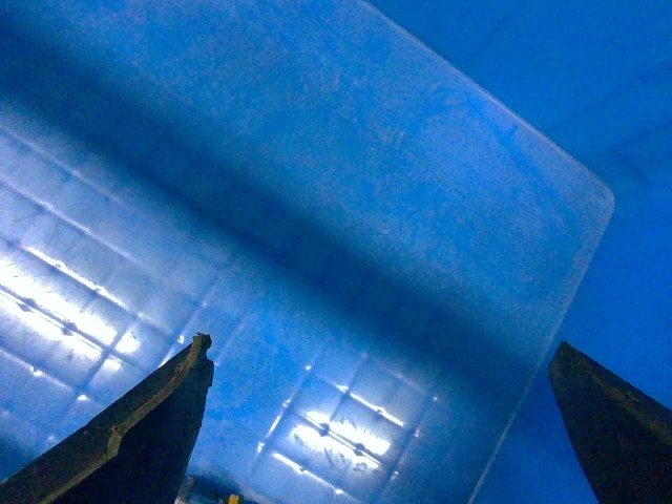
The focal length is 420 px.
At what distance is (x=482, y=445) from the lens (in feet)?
0.758

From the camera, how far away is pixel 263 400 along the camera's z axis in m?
0.216

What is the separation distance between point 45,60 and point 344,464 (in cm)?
25.9

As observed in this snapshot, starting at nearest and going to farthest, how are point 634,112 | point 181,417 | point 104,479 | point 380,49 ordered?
1. point 104,479
2. point 181,417
3. point 634,112
4. point 380,49

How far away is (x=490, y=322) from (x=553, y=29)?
148 mm

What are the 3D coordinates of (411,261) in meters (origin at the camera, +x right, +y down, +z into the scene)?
(0.037, -0.001, 0.236)

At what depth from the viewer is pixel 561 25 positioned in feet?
0.611

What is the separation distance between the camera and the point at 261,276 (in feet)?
0.732

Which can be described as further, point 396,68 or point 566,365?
point 396,68

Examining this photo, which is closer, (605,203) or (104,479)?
(104,479)

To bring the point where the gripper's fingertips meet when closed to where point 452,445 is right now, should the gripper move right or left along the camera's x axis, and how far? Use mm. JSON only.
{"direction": "right", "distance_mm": 49}

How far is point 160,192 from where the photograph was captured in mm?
218

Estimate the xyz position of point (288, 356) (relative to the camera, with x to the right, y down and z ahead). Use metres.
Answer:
(-0.030, 0.049, 0.221)

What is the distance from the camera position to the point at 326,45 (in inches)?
9.35

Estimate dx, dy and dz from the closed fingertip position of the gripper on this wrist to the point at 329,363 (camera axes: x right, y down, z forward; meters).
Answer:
(-0.017, 0.030, 0.123)

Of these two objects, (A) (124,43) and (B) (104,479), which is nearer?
(B) (104,479)

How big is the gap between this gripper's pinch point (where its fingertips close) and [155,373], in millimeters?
50

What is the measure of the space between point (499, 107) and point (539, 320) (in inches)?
5.01

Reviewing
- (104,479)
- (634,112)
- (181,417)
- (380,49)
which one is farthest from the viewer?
(380,49)

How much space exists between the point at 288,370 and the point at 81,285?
0.111 metres

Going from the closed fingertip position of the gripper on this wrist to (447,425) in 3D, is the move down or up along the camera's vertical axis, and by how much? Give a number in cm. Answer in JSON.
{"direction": "down", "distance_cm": 6.6}

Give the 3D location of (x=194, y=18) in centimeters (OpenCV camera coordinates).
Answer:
(-8.2, -13.3, 22.8)

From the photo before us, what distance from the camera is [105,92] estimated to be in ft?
0.717

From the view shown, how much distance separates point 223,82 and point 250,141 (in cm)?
3.6

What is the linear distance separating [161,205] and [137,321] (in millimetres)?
60

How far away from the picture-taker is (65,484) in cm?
6.1

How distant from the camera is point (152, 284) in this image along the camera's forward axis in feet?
0.698
